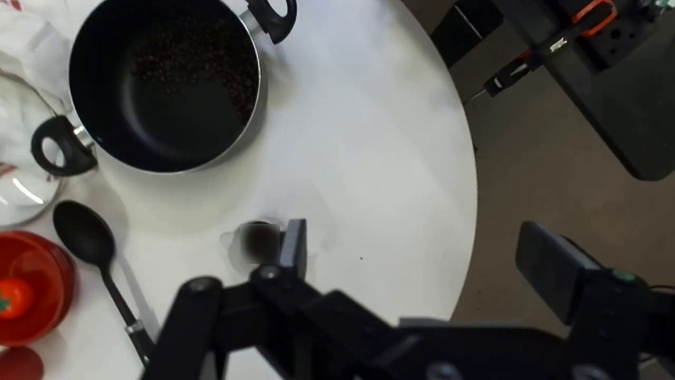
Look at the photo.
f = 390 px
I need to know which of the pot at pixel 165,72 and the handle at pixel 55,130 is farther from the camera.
the pot
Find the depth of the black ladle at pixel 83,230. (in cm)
56.4 cm
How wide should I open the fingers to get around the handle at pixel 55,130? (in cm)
5.5 cm
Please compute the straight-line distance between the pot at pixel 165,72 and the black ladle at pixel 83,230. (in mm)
263 mm
